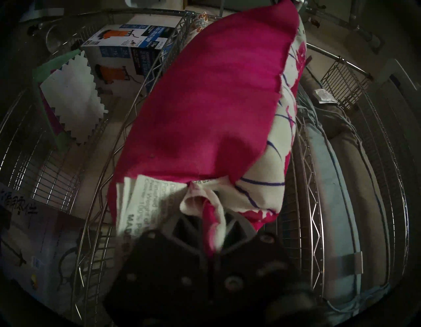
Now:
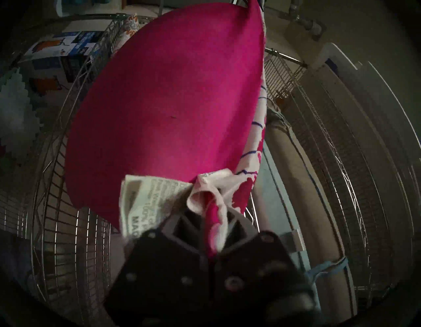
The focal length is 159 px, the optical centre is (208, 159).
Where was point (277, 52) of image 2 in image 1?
[344, 60]
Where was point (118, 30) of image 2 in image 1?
[187, 27]
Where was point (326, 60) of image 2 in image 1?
[390, 76]
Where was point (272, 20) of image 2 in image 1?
[333, 28]
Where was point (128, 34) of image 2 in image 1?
[198, 32]
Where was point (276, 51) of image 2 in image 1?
[343, 59]
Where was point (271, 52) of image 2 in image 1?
[338, 60]
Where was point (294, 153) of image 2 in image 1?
[364, 171]
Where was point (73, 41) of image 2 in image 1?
[143, 34]
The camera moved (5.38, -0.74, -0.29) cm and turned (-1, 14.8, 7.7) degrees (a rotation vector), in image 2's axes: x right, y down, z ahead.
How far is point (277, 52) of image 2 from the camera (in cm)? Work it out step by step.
Same point in image 1: (344, 60)
Lens distortion: too large to triangulate
Depth ≈ 74.6 cm
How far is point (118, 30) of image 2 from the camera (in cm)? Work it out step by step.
Same point in image 1: (187, 27)
Lens distortion: too large to triangulate
Depth ≈ 49.9 cm
